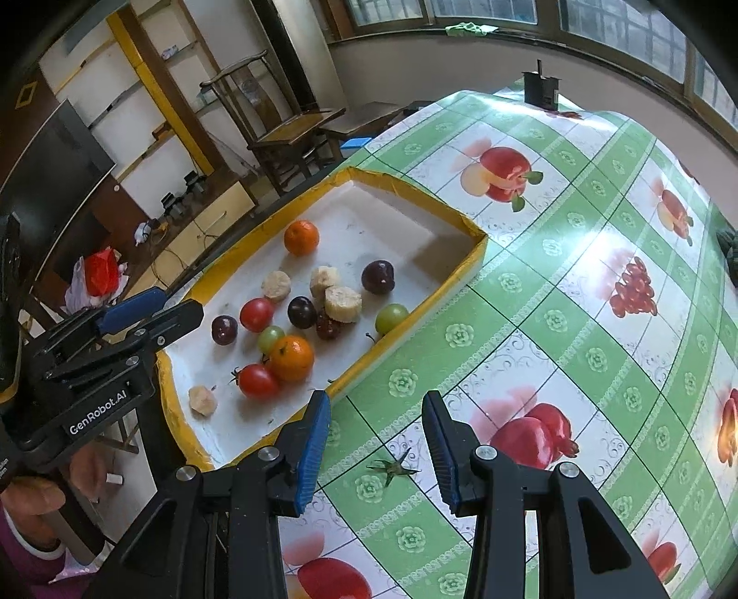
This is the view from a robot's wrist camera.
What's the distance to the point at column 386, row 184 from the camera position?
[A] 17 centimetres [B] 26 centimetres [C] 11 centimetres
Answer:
B
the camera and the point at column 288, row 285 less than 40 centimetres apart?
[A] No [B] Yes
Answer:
B
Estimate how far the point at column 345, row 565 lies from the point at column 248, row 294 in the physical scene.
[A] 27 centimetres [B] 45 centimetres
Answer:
A
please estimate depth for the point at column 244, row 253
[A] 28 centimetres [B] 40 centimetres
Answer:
A
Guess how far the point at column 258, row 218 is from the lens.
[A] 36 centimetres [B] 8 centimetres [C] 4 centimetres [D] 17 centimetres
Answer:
A
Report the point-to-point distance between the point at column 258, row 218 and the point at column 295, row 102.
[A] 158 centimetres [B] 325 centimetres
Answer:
A
